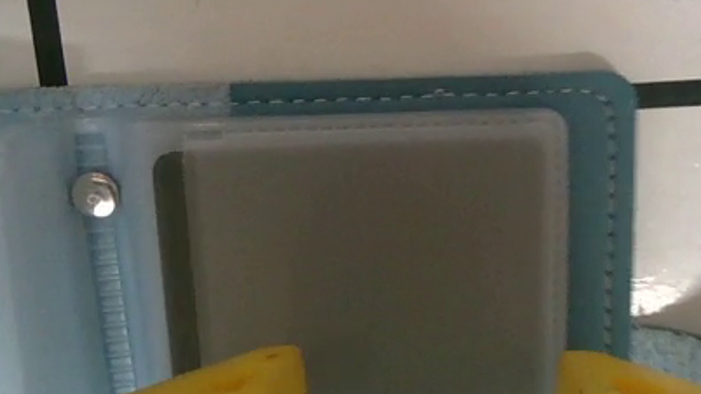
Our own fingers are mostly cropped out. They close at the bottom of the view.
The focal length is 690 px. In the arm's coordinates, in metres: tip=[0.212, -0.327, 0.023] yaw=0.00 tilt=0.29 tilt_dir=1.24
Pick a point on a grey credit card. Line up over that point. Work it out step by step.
Grey credit card: pixel (372, 251)
Spot straight below the gripper: (423, 342)
Offset right in the picture ≈ -0.007 m
Offset up in the picture ≈ 0.015 m
Picture right, in the arm's axes = (cos(yaw), sin(yaw)) = (cos(0.00), sin(0.00)) = (1.000, 0.000)
Picture up, in the arm's axes = (-sin(yaw), cos(yaw)) = (0.000, 1.000)
Move = offset right × picture right + offset up × picture up = -0.007 × (1.000, 0.000) + 0.015 × (0.000, 1.000) = (-0.007, 0.015) m
Goal = tip + move = (0.212, -0.327) + (-0.007, 0.015) = (0.205, -0.312) m
Distance to move = √((-0.007)² + 0.015²) = 0.017 m
Lined up before the move (within 0.02 m)? 0.017 < 0.02, so yes
